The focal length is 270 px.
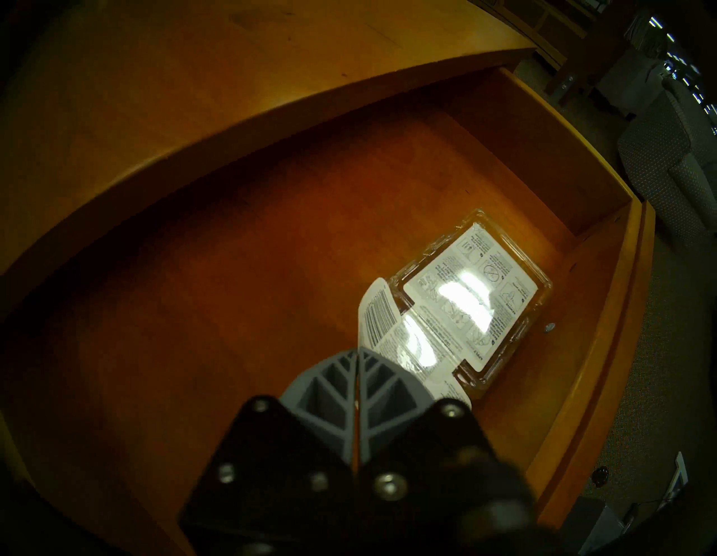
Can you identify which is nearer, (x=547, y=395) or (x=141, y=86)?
(x=141, y=86)

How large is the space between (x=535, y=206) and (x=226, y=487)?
333 millimetres

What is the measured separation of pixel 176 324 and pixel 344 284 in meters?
0.11

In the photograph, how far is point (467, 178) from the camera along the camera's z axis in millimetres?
260

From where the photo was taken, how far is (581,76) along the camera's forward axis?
1.38 meters

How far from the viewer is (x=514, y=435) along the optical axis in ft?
0.40

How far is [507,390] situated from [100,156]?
23.0 centimetres

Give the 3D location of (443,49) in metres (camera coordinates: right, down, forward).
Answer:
(0.057, -0.152, 0.156)

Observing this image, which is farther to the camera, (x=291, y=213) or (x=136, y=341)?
(x=291, y=213)

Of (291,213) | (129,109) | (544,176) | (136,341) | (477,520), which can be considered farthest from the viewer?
(544,176)

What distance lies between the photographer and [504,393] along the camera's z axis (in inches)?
6.27

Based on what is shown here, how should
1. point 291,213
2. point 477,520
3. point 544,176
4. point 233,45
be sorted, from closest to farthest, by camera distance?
point 477,520 → point 233,45 → point 291,213 → point 544,176

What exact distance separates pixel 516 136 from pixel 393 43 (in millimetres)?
182

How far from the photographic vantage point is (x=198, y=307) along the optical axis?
0.16 m

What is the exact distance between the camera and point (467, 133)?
28.9cm

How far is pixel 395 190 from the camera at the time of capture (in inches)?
9.13

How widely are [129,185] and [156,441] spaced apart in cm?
13.5

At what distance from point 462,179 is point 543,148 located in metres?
0.09

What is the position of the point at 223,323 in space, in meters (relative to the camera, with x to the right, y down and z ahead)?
(-0.082, 0.027, 0.161)

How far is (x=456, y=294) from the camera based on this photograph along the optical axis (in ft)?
0.57

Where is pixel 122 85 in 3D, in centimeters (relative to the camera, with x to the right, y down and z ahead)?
(-10.1, -8.4, 8.9)

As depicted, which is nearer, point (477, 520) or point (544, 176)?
point (477, 520)

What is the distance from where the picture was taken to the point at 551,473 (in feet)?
0.31
